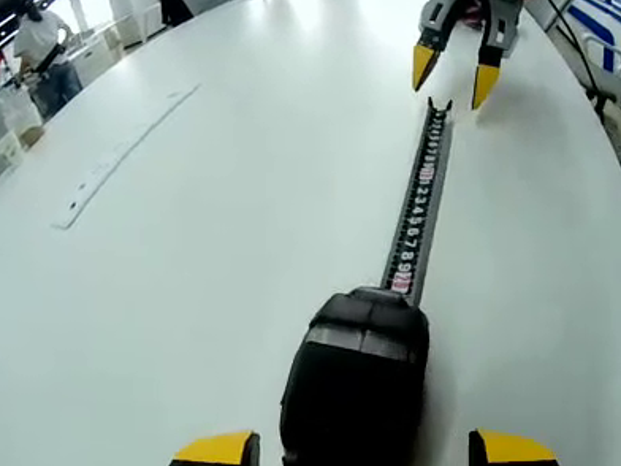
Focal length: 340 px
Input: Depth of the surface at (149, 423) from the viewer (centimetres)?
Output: 17.4 cm
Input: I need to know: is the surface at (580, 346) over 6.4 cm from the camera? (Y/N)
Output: Y
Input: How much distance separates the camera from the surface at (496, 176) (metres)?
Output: 0.253 m
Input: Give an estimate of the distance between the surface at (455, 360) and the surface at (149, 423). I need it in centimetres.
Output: 19.7 cm
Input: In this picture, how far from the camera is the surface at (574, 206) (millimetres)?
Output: 219 mm
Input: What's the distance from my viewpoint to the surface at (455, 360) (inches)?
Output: 6.5 in
